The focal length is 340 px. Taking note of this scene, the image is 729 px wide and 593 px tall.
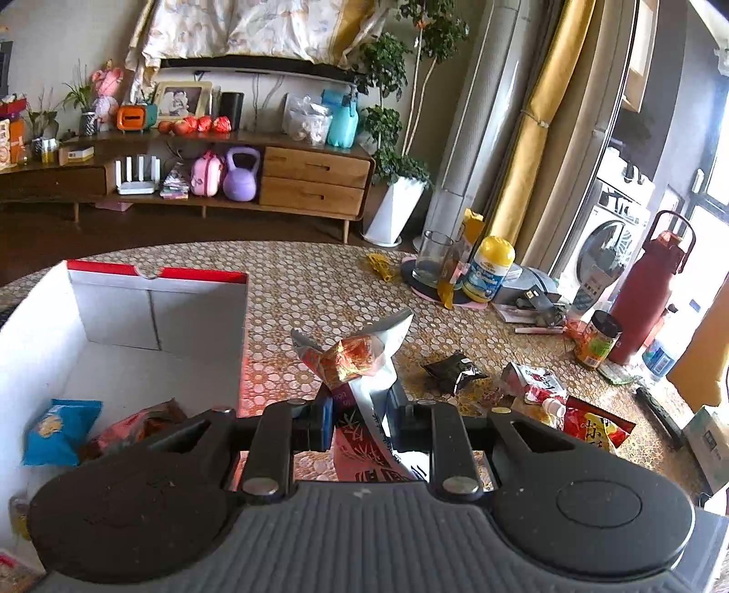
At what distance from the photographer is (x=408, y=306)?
0.485 metres

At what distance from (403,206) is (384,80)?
0.623 m

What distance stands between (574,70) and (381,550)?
1747 millimetres

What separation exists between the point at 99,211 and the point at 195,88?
2.724 ft

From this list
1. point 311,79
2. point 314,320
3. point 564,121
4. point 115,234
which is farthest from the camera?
point 311,79

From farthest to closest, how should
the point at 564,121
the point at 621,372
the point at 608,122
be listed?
the point at 564,121, the point at 608,122, the point at 621,372

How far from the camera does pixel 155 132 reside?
123.8 cm

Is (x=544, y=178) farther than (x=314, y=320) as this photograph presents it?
Yes

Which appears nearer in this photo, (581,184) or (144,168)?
(581,184)

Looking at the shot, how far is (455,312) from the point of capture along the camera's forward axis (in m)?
0.502

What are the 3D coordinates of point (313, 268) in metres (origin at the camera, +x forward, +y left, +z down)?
(0.511, 0.072, -0.053)

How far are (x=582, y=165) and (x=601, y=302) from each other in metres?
1.046

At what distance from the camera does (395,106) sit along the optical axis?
1.450 meters

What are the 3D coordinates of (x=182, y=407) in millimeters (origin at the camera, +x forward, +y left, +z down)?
(266, 161, 93)

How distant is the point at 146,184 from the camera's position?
54.17 inches

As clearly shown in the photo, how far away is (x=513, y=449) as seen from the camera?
65 millimetres

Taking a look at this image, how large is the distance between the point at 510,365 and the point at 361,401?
0.329m

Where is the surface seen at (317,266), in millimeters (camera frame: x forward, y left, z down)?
(521, 67, -58)

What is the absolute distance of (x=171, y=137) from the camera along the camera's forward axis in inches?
48.04

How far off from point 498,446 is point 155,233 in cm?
165.8

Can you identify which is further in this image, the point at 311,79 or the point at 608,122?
the point at 311,79

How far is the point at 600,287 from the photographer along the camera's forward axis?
1.731ft

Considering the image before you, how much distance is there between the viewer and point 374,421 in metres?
0.102
